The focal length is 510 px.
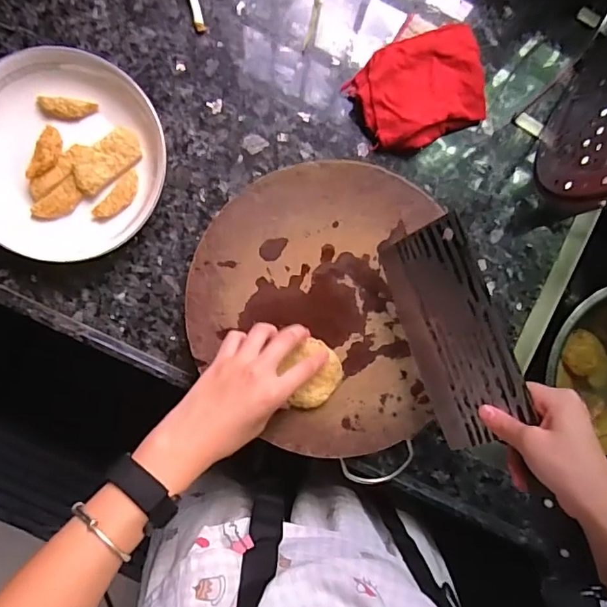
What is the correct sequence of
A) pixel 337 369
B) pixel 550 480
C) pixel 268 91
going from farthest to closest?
1. pixel 268 91
2. pixel 337 369
3. pixel 550 480

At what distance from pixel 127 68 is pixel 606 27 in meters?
0.498

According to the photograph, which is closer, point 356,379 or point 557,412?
point 557,412

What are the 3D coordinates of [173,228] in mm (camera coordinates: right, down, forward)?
(-136, -77, 539)

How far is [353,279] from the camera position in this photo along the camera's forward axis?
50.6 cm

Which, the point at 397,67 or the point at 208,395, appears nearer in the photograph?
the point at 208,395

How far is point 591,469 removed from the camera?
1.144ft

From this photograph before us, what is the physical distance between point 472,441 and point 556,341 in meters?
0.313

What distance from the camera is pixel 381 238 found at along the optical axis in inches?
20.03

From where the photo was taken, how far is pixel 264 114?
0.546m

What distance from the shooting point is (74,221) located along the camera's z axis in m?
0.527

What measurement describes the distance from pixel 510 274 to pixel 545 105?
0.598ft

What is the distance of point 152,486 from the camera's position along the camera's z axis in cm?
37.4

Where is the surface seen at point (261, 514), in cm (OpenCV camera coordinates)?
(-4.0, 20.2, 48.1)

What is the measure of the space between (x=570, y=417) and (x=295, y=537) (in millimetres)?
268

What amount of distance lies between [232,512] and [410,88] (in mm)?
481

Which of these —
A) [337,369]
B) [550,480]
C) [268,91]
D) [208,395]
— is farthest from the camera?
[268,91]

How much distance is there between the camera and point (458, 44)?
51.8cm

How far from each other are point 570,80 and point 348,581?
537 millimetres

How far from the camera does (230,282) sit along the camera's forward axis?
1.632 feet

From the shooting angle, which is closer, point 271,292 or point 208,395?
point 208,395

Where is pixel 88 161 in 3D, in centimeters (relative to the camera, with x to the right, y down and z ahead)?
(-21.0, -13.9, 50.9)

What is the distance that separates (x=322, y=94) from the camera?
556 mm
